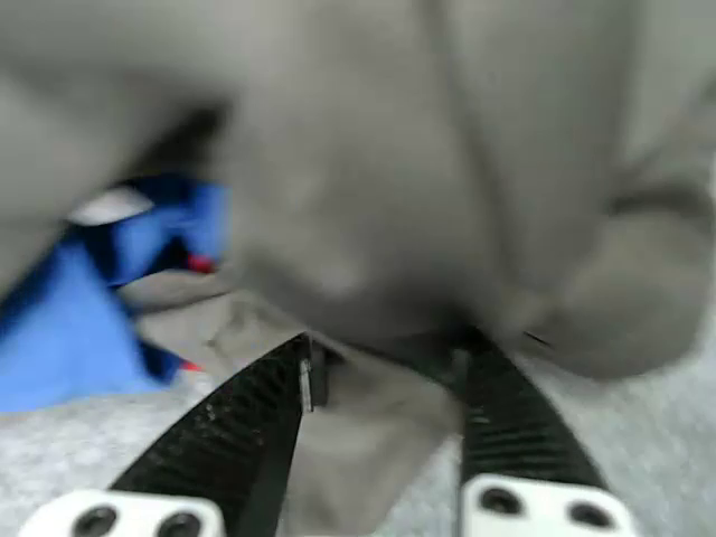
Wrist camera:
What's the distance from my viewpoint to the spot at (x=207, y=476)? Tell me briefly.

Relative to the camera, the spot at (x=207, y=476) sits at a depth of 3.3 in.

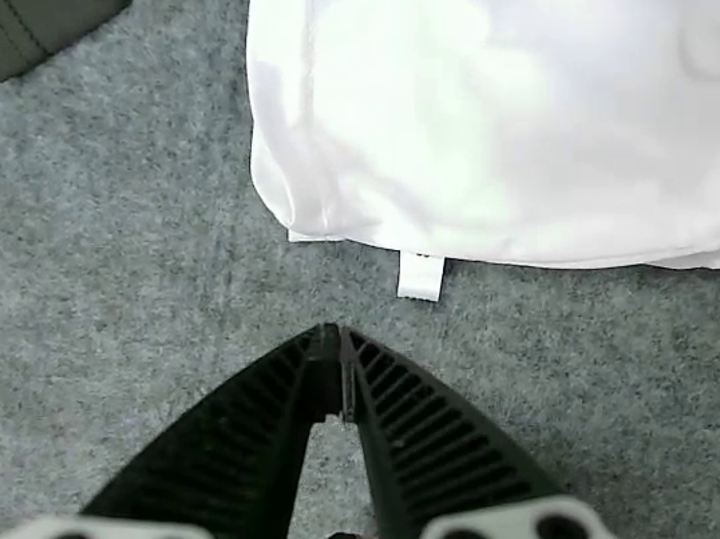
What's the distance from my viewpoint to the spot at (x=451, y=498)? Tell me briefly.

Relative to the camera, the spot at (x=451, y=498) sits at a depth of 3.3 in.

